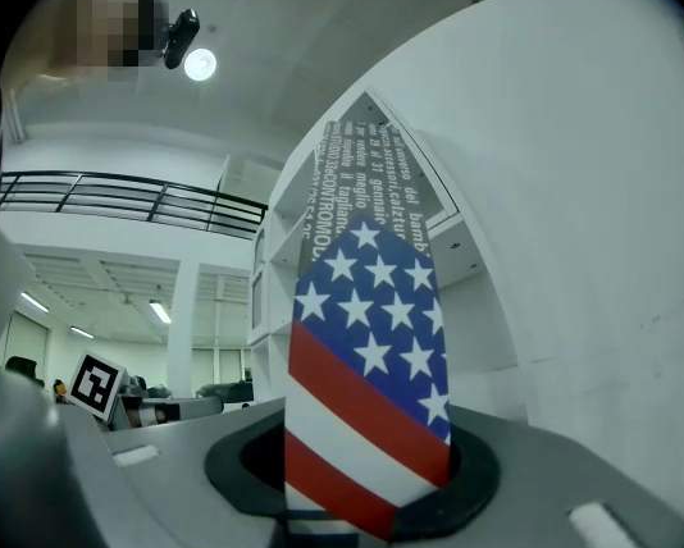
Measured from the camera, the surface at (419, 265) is 80 millimeters away.
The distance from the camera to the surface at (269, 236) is 903 millimeters.
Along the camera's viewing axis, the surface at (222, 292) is 2861 millimeters out.
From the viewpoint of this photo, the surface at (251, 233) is 2829 millimeters away.
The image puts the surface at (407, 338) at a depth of 65 millimeters.
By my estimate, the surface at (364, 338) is 66 millimeters from the camera.
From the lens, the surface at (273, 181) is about 3699 millimeters away.
